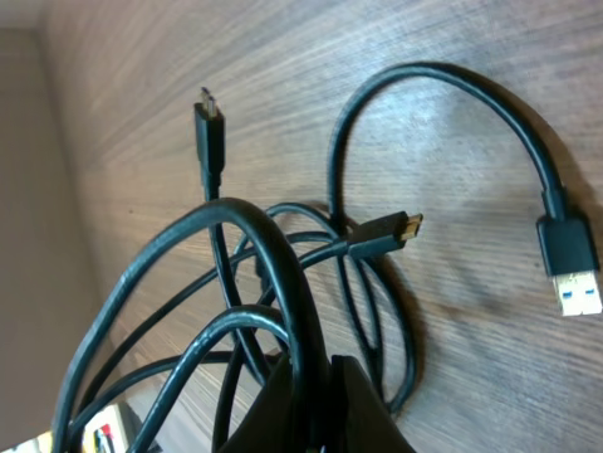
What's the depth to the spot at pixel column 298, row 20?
21.4 centimetres
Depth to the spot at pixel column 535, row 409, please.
15.6 centimetres
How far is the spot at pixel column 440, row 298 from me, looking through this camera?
18.1 centimetres
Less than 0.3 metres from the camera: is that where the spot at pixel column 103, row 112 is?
No
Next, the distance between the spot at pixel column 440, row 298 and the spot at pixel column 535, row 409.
5.6 centimetres
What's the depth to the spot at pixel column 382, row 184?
19.3 centimetres
